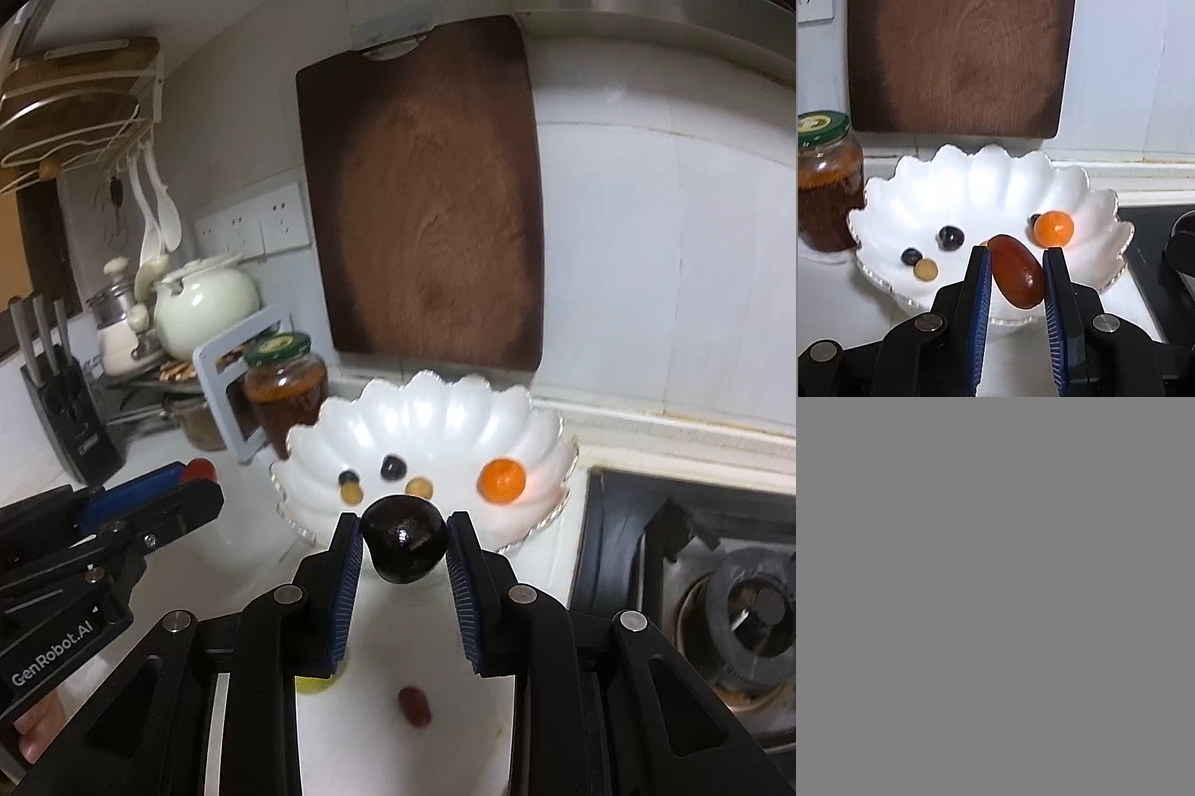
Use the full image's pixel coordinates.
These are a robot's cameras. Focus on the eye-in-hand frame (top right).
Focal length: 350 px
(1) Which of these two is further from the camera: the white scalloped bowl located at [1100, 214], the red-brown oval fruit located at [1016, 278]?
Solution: the white scalloped bowl
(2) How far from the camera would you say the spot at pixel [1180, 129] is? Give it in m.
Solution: 0.48 m
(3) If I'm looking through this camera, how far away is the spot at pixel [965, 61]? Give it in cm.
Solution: 38 cm
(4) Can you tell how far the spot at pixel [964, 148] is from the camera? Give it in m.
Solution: 0.47 m
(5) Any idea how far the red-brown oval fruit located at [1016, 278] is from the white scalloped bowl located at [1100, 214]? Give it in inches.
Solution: 11 in
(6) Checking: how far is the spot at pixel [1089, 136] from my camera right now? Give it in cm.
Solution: 48 cm
